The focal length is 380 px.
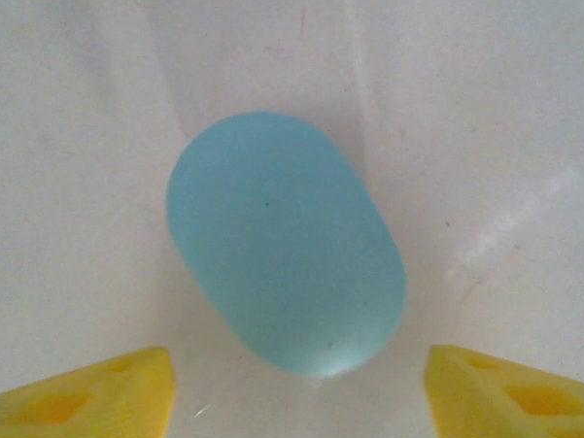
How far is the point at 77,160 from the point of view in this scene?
0.331ft

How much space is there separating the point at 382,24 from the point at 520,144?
0.152ft

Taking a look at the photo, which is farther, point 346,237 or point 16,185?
point 16,185

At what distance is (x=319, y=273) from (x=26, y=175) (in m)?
0.083

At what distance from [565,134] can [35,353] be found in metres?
0.159

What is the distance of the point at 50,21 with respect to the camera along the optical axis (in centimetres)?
9.5

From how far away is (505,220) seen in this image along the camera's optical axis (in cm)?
10.1

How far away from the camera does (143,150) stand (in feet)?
0.328

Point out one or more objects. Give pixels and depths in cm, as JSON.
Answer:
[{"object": "light blue pebble-shaped charging case", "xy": [285, 242], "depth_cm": 7.9}]

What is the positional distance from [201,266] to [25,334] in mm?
68

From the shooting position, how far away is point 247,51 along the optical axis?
0.095m

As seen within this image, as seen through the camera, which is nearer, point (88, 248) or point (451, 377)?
point (451, 377)

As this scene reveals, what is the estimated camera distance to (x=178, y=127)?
0.324 ft

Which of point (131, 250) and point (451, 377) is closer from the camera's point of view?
point (451, 377)

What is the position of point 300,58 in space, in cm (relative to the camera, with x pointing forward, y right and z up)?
(9.5, 0.2, 4.0)

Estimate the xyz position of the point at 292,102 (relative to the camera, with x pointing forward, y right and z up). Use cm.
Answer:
(9.7, 0.0, 2.9)

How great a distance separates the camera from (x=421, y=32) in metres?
0.093

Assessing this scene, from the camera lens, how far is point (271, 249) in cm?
7.9
